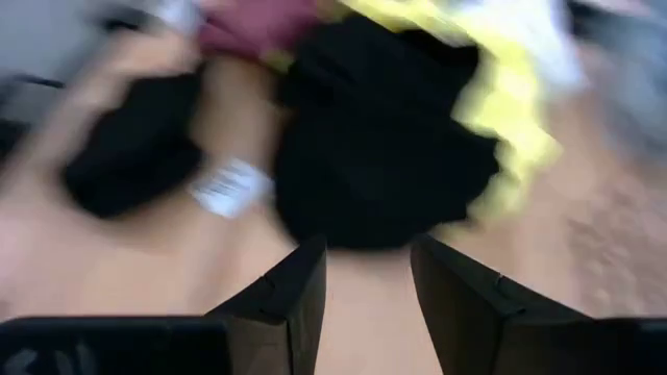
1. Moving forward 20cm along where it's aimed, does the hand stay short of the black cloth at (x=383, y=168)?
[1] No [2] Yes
[1] No
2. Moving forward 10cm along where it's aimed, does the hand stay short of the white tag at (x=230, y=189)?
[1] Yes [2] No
[1] Yes
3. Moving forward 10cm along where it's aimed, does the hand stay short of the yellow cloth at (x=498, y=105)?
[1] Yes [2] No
[1] Yes
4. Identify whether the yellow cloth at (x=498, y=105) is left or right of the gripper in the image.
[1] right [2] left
[1] right
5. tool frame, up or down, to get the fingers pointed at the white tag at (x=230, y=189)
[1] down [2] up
[1] down
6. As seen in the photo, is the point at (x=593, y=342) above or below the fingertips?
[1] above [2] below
[2] below
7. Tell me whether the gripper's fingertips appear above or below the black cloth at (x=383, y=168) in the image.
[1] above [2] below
[2] below
